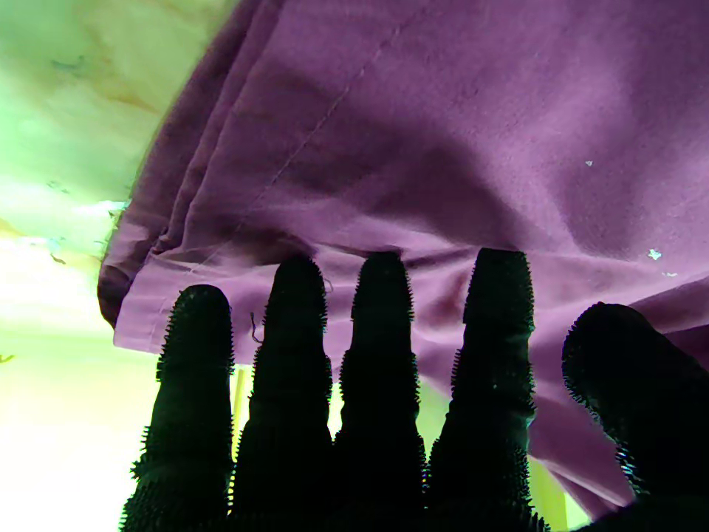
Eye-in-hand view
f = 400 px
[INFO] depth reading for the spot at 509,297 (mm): 104
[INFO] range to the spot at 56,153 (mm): 90
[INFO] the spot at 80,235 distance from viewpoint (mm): 132
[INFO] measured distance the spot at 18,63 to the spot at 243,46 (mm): 38
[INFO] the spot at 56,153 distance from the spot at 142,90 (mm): 34
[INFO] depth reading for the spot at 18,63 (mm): 67
